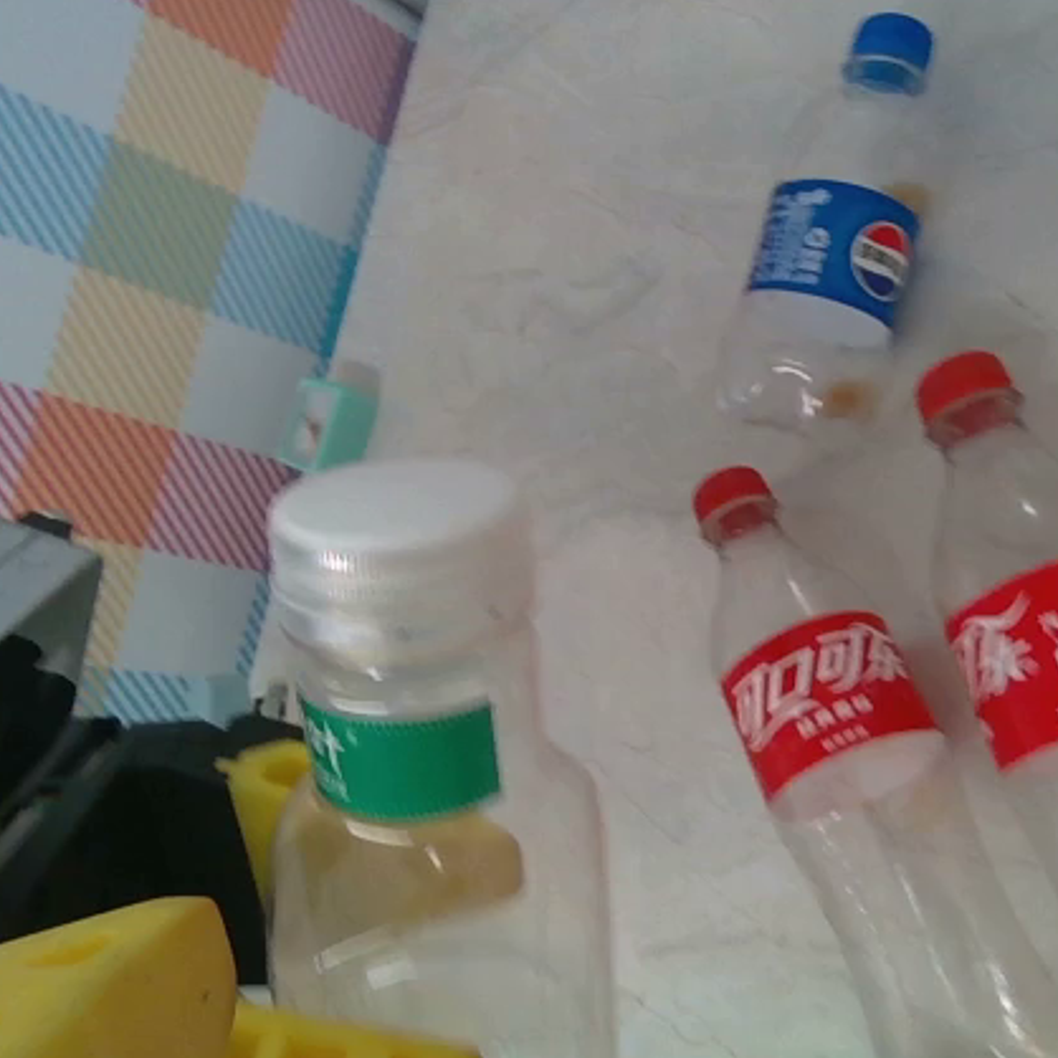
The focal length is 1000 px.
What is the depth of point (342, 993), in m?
0.170
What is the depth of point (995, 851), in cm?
31.7
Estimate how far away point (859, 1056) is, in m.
0.336
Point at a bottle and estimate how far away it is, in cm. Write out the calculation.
Location: (806, 360)
Opposite edges: (784, 425), (916, 21)
Size in the image = √((916 − 784)² + (425 − 21)²) = 425 px
True size ≈ 15.5 cm
Distance from the camera = focal length × true size ÷ size in the image = 1000 × 15.5 ÷ 425 = 36.5 cm
